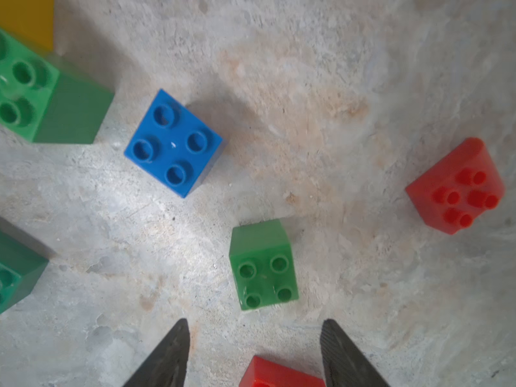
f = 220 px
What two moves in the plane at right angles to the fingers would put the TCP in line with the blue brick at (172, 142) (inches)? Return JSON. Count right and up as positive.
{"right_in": -1.5, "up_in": 2.7}
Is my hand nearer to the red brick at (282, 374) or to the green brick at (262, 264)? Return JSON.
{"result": "green brick"}
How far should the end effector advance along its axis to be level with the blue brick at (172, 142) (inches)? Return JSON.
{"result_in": 1.2}
